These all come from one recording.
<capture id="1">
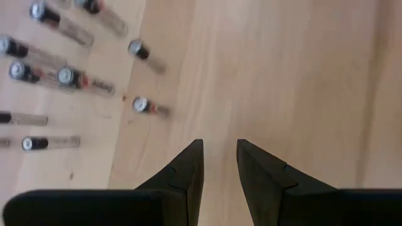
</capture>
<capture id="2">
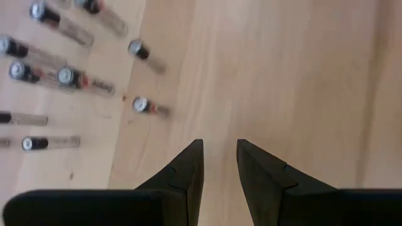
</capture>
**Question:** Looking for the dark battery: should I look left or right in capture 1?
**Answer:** left

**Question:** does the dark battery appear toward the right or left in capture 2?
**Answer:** left

